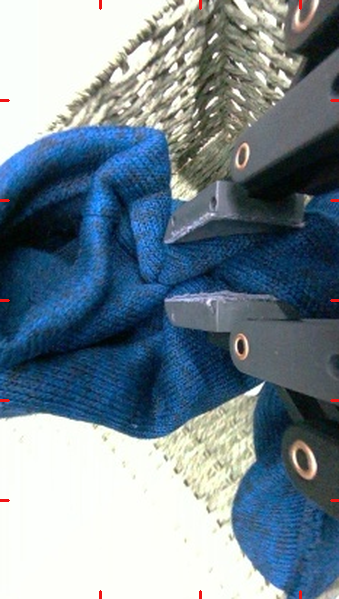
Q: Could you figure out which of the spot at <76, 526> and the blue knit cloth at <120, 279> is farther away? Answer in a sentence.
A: Of the spot at <76, 526> and the blue knit cloth at <120, 279>, the one sitting further away is the spot at <76, 526>.
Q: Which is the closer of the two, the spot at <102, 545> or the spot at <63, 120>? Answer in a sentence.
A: Between the spot at <102, 545> and the spot at <63, 120>, the one more in the foreground is the spot at <63, 120>.
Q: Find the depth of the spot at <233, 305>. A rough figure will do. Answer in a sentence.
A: The camera sees the spot at <233, 305> at a depth of 0.08 m.
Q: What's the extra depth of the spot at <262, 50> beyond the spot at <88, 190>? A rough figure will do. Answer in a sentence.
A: The front-to-back separation from the spot at <88, 190> back to the spot at <262, 50> is 0.05 m.
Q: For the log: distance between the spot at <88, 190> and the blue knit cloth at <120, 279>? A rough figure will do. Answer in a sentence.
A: The estimated distance from the blue knit cloth at <120, 279> to the spot at <88, 190> is 0.03 m.
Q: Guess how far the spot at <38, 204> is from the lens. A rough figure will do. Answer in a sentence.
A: In this image, the depth of the spot at <38, 204> is roughly 0.10 m.
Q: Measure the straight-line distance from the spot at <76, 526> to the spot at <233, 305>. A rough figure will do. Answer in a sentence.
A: distance from the spot at <76, 526> to the spot at <233, 305> is roughly 0.23 m
